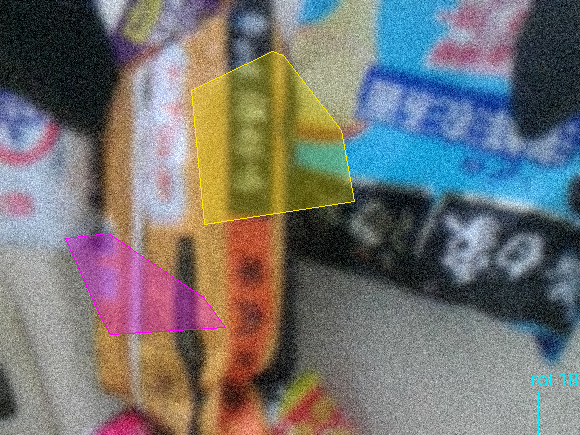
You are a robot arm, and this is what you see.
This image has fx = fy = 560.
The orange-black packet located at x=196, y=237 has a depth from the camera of 7.3 in.
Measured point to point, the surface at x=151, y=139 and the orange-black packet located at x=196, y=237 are 1.8 in apart.
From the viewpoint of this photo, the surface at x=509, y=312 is 8.3 in away.
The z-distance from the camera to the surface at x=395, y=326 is 10.4 in.
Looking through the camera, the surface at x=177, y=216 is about 7.7 in away.
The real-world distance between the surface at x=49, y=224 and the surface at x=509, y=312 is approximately 8.1 in.
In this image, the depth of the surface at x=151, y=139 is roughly 8.2 in.
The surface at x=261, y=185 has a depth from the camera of 7.4 in.
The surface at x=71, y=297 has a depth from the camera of 12.6 in.
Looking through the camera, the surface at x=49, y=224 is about 10.5 in away.
